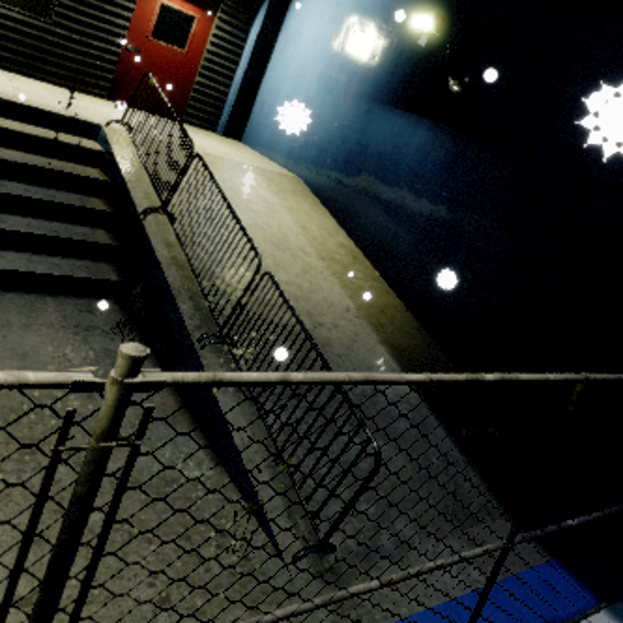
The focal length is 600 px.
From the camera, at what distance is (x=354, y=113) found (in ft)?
31.3

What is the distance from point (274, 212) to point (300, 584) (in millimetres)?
5613

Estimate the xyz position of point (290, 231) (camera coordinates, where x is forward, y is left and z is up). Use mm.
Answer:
(8606, 268, 1202)

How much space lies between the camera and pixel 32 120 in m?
8.02

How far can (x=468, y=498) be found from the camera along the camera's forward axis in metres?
5.77

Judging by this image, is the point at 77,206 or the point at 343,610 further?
the point at 77,206

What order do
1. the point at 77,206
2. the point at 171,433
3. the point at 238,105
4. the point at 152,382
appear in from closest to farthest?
the point at 152,382 < the point at 171,433 < the point at 77,206 < the point at 238,105

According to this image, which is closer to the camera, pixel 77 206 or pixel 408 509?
pixel 408 509

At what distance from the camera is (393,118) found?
8791 millimetres

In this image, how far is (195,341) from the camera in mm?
5718

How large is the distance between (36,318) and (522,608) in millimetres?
4936

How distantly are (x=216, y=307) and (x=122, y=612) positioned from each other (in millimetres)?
2752

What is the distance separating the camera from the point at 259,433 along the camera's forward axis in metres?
5.19

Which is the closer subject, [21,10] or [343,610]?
[343,610]

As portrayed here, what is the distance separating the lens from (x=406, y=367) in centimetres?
710

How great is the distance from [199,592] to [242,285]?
346cm

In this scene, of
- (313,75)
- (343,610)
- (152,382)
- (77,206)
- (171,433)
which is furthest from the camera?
(313,75)

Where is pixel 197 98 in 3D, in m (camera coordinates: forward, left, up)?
(11.68, 2.26, 4.30)

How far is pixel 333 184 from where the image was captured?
9.83 m

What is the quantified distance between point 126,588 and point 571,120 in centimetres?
609

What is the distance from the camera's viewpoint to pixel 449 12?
799 centimetres

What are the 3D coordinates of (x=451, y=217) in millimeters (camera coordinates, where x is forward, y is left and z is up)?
(7802, -1901, 1278)

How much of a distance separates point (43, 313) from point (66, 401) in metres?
1.51
